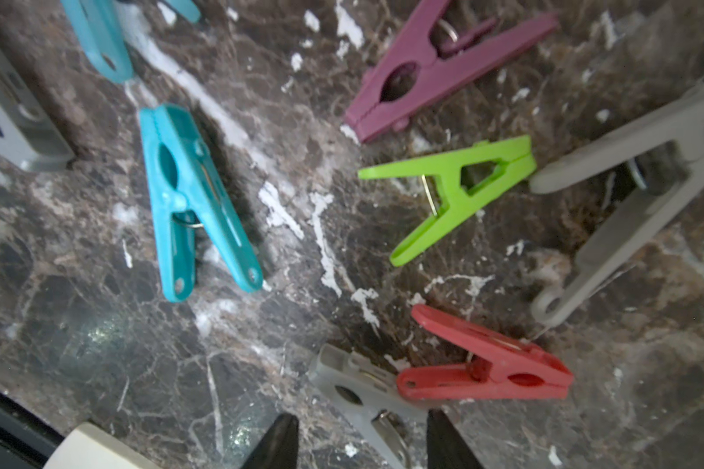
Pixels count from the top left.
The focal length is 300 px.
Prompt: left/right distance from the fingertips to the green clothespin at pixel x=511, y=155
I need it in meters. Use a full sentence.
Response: To line the gripper up with the green clothespin at pixel x=511, y=155, it needs to move 0.041 meters to the right.

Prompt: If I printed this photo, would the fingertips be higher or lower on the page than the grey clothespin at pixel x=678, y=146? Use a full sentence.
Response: In the photo, the fingertips appear lower than the grey clothespin at pixel x=678, y=146.

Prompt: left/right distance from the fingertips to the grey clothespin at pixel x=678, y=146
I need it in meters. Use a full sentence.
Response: To line the gripper up with the grey clothespin at pixel x=678, y=146, it needs to move 0.079 meters to the right.

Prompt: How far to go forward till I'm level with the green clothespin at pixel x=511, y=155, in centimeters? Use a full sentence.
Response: The approach depth from the fingertips to the green clothespin at pixel x=511, y=155 is about 2.2 centimeters.

